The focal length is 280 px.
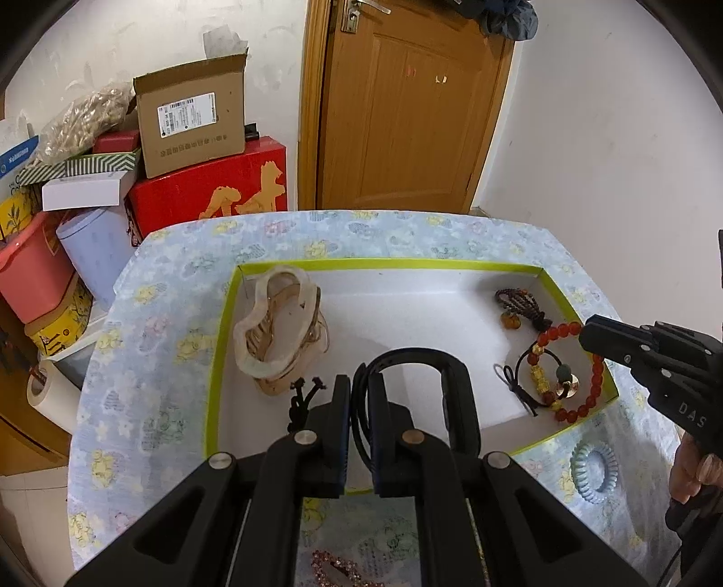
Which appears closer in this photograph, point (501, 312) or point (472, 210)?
point (501, 312)

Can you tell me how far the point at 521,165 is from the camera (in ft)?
3.32

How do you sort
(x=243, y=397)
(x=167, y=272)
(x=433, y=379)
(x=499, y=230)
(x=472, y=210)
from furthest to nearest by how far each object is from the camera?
1. (x=472, y=210)
2. (x=499, y=230)
3. (x=167, y=272)
4. (x=433, y=379)
5. (x=243, y=397)

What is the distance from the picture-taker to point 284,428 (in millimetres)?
144

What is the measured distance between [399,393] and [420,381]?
0.058ft

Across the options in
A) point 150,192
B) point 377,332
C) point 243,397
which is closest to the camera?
point 243,397

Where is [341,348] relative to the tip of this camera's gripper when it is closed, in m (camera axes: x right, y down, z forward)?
(-0.011, -0.009, 0.056)

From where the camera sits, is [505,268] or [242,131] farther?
[242,131]

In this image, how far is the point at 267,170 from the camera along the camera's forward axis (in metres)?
0.59

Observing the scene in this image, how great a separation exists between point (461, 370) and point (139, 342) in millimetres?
222

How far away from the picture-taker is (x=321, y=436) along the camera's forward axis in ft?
0.27

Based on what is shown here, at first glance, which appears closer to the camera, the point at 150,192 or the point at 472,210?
the point at 150,192

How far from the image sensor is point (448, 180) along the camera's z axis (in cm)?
110.2

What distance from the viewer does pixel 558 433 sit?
138mm

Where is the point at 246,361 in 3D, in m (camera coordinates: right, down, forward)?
(-0.056, 0.026, 0.131)

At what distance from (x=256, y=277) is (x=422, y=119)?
3.143 feet

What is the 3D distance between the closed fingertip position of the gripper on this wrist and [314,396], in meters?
0.04

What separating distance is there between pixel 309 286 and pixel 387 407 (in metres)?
0.10

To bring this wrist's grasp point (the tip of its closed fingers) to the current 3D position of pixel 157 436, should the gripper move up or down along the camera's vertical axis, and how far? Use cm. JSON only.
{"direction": "down", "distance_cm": 4.3}

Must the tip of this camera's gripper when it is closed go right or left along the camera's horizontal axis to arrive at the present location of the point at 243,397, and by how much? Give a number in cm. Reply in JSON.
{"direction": "left", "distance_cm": 6.9}

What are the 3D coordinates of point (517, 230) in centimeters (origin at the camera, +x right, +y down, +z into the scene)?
(23.6, -11.8, 35.2)

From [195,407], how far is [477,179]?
1.43 m

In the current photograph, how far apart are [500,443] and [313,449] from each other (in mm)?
134

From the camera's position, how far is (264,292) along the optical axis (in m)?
0.17

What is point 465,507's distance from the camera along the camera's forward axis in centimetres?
5.0

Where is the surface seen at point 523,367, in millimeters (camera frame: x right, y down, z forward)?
(129, 45, 186)

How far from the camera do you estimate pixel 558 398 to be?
6.37 inches
